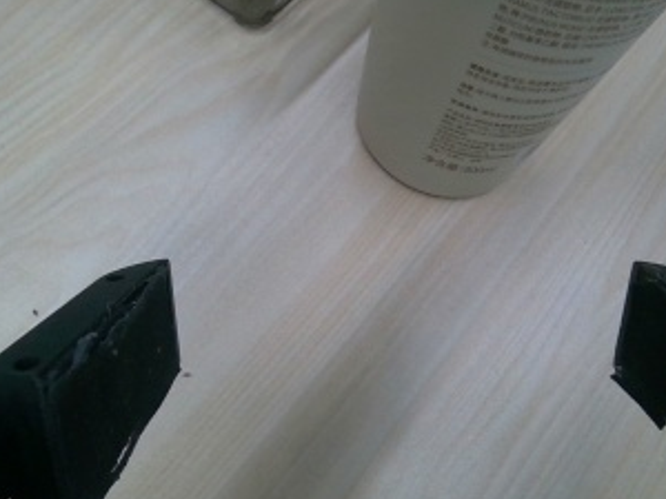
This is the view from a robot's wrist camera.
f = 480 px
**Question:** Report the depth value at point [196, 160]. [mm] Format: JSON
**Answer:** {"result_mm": 201}

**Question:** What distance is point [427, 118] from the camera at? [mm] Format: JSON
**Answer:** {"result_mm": 164}

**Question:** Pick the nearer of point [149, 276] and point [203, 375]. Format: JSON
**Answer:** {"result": "point [149, 276]"}

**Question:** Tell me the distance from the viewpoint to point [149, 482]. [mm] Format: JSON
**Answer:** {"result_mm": 161}

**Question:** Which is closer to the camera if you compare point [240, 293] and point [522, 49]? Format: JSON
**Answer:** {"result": "point [522, 49]"}

